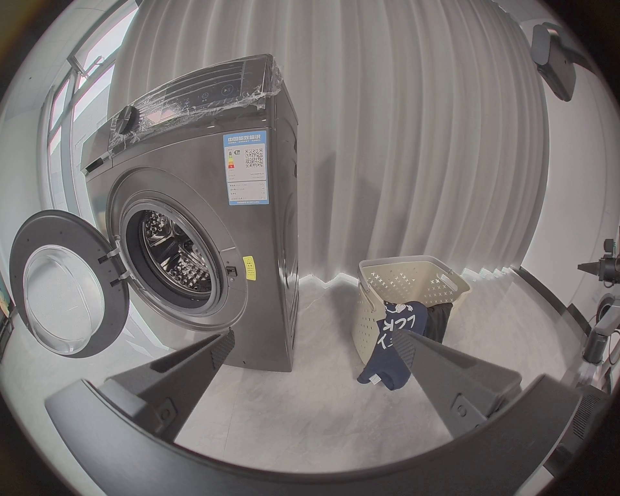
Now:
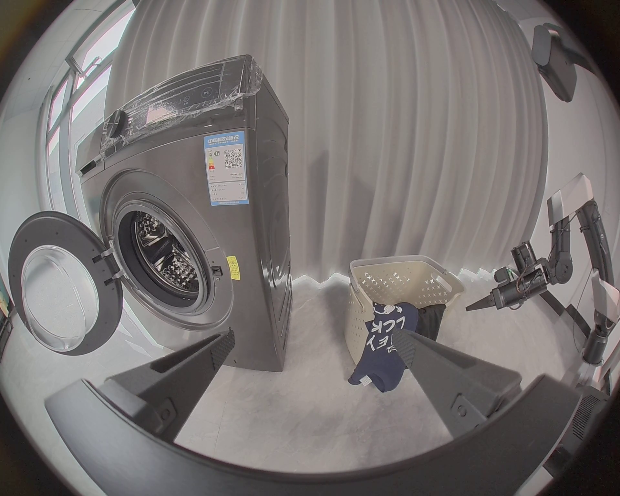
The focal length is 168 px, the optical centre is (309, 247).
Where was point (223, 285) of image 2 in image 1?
[237, 286]
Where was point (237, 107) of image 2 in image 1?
[260, 106]
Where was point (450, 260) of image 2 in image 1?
[454, 260]
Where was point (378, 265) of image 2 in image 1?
[386, 265]
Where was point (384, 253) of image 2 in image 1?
[389, 253]
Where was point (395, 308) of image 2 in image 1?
[406, 307]
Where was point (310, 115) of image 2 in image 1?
[317, 116]
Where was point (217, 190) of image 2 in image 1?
[236, 189]
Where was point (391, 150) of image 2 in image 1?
[397, 152]
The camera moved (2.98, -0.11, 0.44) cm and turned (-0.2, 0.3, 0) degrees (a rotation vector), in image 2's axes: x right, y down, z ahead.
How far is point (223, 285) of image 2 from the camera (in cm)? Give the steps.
In image 1: (237, 286)
Lens distortion: too large to triangulate
Depth ≈ 33.5 cm
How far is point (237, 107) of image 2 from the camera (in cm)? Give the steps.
In image 1: (260, 106)
Lens distortion: too large to triangulate
Depth ≈ 17.7 cm
